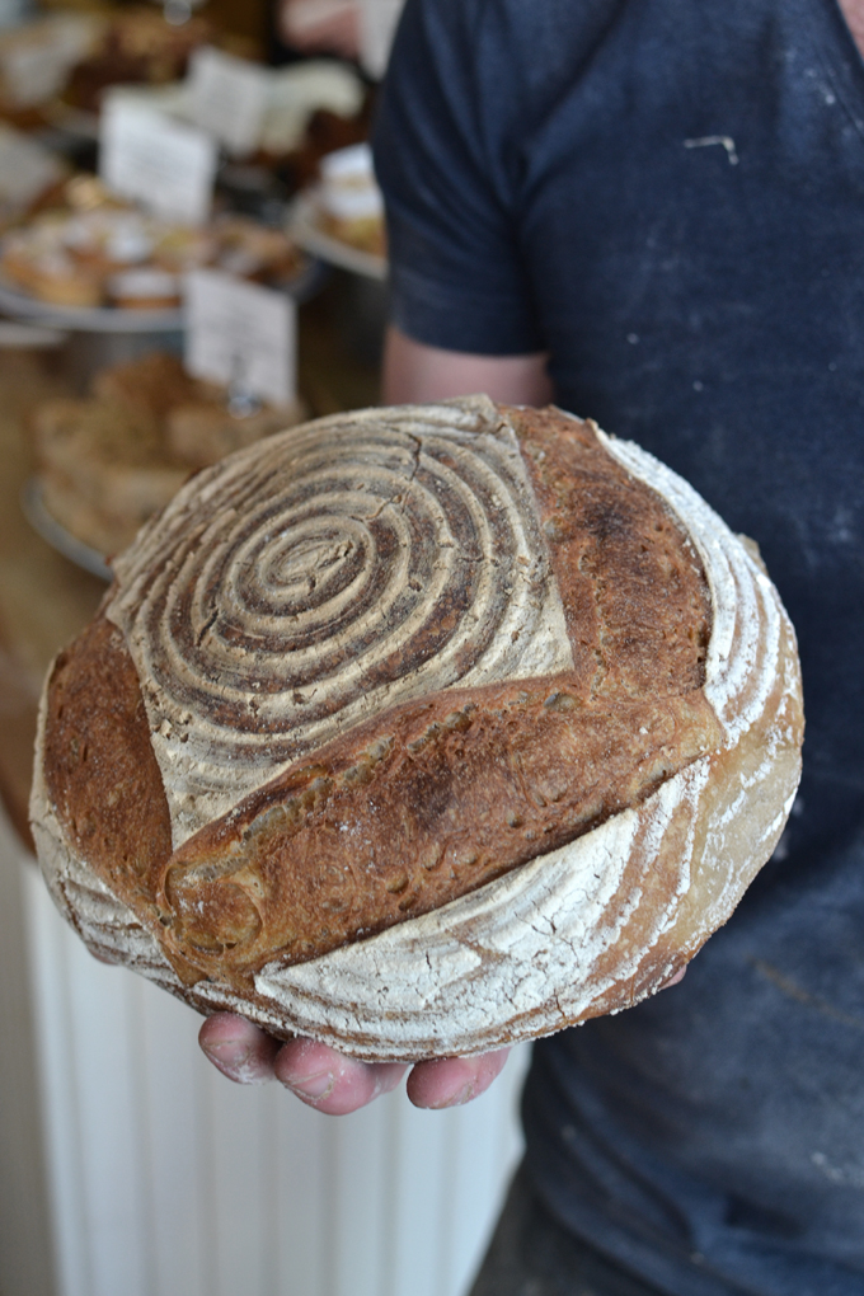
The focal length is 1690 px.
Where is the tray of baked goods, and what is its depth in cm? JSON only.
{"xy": [132, 452], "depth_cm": 113.9}
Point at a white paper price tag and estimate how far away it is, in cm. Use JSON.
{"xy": [242, 336], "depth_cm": 114.3}
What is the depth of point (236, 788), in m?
0.559
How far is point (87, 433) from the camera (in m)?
1.135
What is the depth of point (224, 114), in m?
1.515
